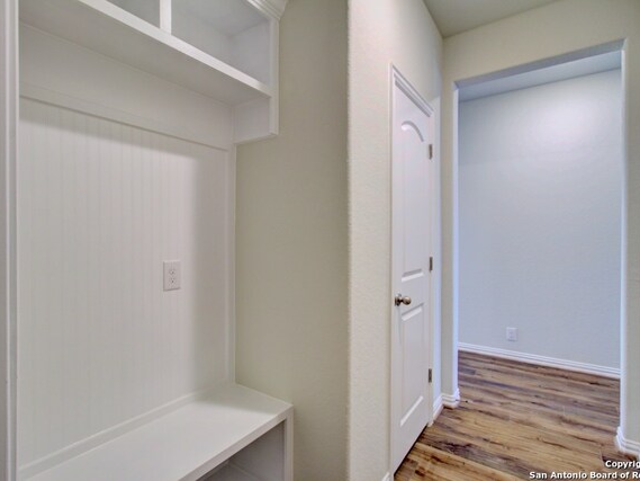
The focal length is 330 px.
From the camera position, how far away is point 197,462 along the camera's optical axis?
44.1 inches

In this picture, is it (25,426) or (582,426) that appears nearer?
(25,426)

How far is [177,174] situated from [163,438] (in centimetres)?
109

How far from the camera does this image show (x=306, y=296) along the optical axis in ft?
4.75

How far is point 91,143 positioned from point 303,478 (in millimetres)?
1630

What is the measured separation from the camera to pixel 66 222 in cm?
116

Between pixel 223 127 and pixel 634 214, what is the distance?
7.73 ft

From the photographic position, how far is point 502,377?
2.91 metres

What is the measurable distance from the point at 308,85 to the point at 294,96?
0.09 meters

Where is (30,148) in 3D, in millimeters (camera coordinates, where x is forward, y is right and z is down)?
(1072, -949, -303)

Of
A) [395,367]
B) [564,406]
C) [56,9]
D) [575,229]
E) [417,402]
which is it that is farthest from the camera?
[575,229]

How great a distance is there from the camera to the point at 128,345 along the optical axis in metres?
1.33

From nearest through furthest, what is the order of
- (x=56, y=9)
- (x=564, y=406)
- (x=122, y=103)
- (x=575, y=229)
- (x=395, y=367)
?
(x=56, y=9) → (x=122, y=103) → (x=395, y=367) → (x=564, y=406) → (x=575, y=229)

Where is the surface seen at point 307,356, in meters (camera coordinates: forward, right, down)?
(1.44, -0.05, 0.51)

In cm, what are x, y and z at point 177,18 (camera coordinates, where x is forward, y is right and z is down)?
(142, -62, -96)

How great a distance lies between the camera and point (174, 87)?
144 cm

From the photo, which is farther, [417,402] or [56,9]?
[417,402]

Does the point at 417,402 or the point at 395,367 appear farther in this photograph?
the point at 417,402

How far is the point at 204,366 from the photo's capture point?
1607 mm

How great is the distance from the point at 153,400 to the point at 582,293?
11.6 feet

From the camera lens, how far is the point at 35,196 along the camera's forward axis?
1.09 m

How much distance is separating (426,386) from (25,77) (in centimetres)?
248

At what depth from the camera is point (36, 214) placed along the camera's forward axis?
3.57 feet
